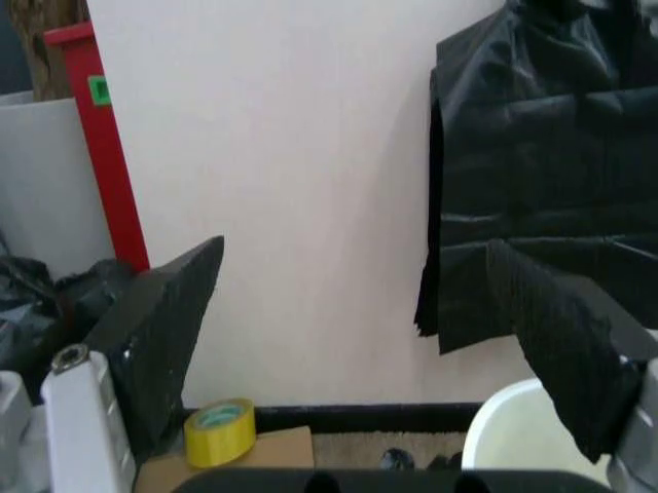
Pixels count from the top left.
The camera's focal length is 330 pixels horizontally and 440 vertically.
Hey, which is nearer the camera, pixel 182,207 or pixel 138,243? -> pixel 182,207
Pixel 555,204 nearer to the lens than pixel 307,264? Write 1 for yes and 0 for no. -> 1
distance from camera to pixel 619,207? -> 41.8 cm
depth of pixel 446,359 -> 60.6 cm
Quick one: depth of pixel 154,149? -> 50.6 cm
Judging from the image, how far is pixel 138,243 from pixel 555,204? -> 75.0 cm
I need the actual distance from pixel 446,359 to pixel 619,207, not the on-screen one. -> 30.8 cm
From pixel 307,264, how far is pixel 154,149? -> 27.3 cm
